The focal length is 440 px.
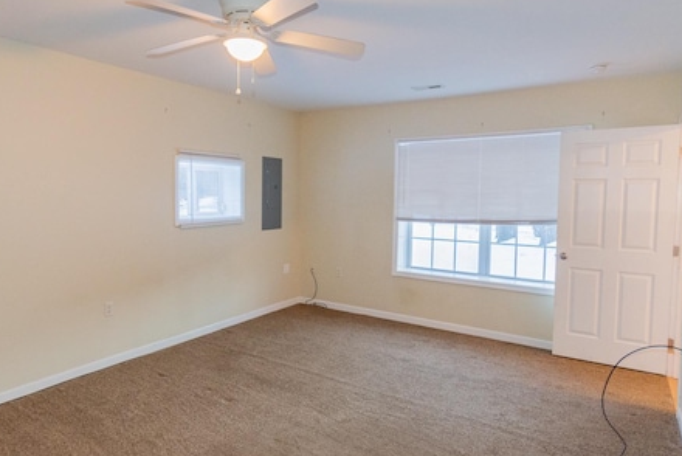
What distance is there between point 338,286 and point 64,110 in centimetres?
355

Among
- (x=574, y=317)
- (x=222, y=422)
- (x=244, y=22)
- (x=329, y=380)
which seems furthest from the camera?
(x=574, y=317)

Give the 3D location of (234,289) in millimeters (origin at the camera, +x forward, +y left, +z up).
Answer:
(4819, 1186, -672)

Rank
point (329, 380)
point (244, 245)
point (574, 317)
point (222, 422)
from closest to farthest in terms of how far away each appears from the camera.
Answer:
point (222, 422)
point (329, 380)
point (574, 317)
point (244, 245)

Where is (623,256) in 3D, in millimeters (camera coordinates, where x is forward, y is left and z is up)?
(3932, -2317, -232)

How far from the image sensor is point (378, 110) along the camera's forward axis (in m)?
5.13

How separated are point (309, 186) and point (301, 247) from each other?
80cm

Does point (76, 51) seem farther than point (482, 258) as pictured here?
No

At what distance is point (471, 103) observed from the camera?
4625 millimetres

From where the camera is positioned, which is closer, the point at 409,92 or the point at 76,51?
the point at 76,51

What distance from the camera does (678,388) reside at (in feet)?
11.0

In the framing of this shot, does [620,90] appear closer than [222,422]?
No

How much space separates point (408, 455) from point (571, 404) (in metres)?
1.41

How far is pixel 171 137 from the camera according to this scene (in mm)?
3974

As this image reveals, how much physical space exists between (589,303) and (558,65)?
2014 millimetres

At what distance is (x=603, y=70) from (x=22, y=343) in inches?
193

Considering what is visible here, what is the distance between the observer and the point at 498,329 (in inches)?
183

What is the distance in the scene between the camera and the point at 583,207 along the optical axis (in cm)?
406

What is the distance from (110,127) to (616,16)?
3543mm

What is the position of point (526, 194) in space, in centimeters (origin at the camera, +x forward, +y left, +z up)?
(444, -175, 32)

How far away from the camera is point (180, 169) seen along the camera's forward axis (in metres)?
4.09

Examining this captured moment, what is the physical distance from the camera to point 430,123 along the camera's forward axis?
4.84 metres

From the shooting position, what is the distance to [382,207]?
17.1 feet
